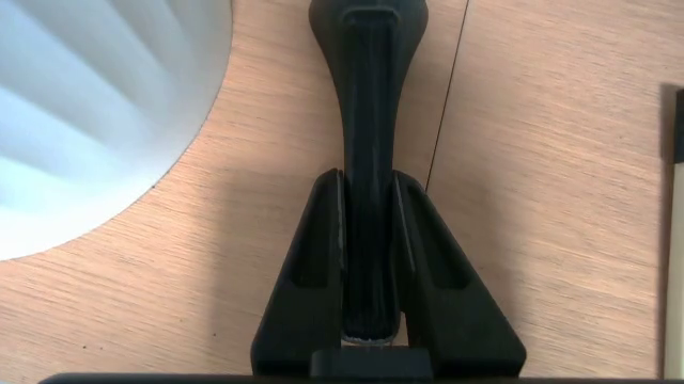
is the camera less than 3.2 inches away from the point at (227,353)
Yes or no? no
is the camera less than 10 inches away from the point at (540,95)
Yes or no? yes
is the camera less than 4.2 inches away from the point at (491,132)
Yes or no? no
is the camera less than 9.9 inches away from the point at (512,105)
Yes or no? yes
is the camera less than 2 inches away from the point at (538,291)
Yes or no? no
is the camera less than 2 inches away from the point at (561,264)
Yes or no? no
